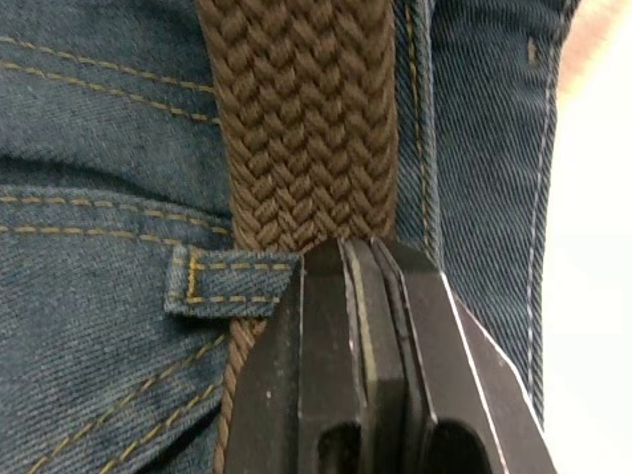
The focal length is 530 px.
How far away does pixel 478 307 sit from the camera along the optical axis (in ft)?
0.32

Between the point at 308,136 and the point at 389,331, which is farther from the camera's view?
the point at 308,136

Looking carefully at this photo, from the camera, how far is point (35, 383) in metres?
0.09

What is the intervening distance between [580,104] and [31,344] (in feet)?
0.42

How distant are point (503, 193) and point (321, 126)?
43 mm

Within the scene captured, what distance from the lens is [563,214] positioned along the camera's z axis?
11.4 centimetres

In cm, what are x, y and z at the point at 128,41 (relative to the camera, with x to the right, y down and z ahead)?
(-3.6, -3.8, 10.1)

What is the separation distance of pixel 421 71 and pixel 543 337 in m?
0.06

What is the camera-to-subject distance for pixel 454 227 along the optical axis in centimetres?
10.1

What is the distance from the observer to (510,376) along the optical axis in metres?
0.06

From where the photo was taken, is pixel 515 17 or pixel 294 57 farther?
pixel 515 17

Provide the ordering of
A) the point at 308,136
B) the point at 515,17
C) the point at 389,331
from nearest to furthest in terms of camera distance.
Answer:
the point at 389,331 < the point at 308,136 < the point at 515,17

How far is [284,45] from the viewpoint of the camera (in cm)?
7.9

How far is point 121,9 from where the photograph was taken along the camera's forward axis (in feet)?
0.34

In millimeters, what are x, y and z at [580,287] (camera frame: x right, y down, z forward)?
(56, 11, 109)

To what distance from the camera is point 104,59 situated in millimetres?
100

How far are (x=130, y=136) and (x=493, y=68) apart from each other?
0.246ft

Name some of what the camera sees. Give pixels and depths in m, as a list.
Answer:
- belt (287,68): 0.080 m
